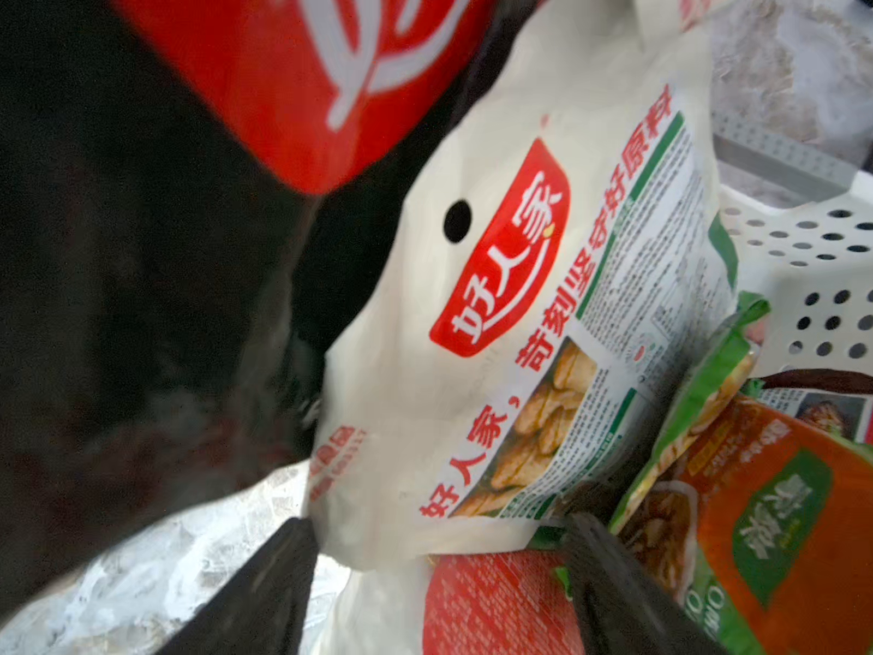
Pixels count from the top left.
(1) What lateral offset separates the bag at <554, 296> from the gripper's fingertips?
Solution: 0.031 m to the right, more or less.
(2) How far should I advance the hand so its fingertips are level with the white basket at <859, 265>?
Solution: Roughly 0.132 m ahead of the tips.
(3) Would you say the white basket at <859, 265> is left or right of the gripper?
Solution: Right.
(4) how far do the fingers have to go forward to get to the bag at <554, 296>
Solution: 0.034 m more.
(5) How far is the white basket at <859, 265> from the tool's pointing line, up or down, in the wrist camera image?
Solution: Around 0.026 m up, I think.
(6) Which way in the onboard image, up or down, gets the tool pointing at the bag at <554, 296>?
Solution: The gripper should go up.
